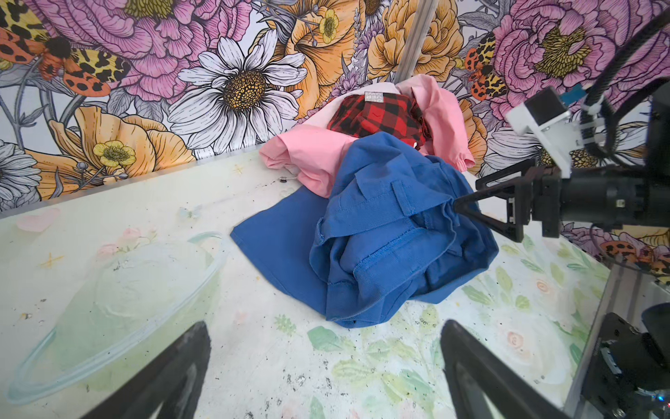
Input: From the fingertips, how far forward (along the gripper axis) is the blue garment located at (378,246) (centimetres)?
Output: Close to 21.2 centimetres.
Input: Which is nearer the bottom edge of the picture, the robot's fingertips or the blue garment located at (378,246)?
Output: The robot's fingertips are nearer the bottom of the picture than the blue garment located at (378,246).
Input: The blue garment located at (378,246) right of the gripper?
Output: yes
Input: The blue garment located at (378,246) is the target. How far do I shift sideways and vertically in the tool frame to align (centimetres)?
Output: Shift 7.6 centimetres to the right and 11.6 centimetres down.
